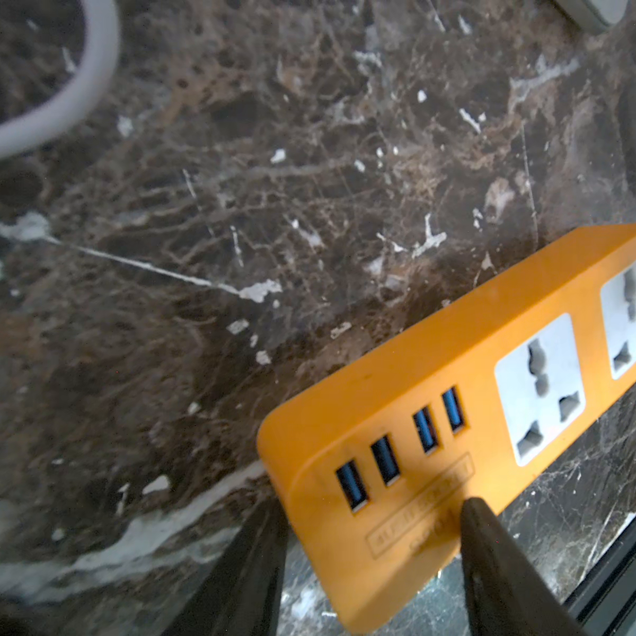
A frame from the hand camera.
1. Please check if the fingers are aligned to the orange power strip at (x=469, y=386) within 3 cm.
no
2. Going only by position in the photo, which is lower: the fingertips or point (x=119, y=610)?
point (x=119, y=610)
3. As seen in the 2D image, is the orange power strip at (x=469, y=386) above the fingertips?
yes
